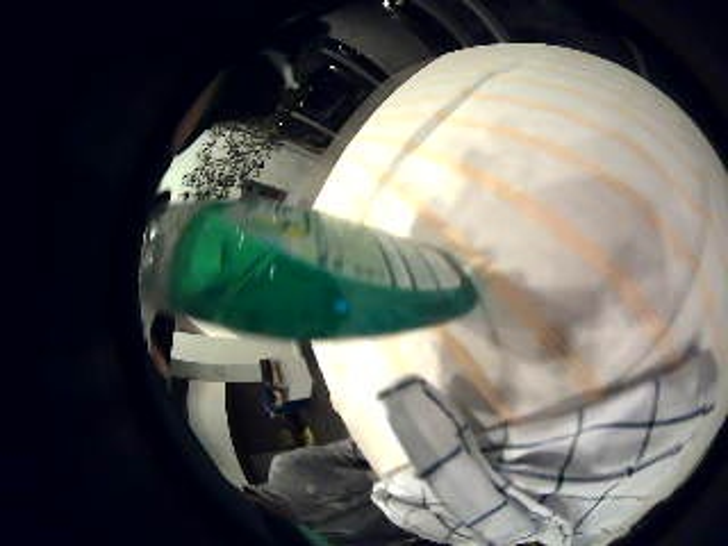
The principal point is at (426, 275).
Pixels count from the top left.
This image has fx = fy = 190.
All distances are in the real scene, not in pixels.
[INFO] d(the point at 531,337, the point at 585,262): 6 cm
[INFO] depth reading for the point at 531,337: 10 cm
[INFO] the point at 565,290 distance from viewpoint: 10 cm
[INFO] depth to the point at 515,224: 12 cm
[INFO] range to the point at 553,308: 10 cm
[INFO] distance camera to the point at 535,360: 10 cm
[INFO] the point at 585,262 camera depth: 9 cm
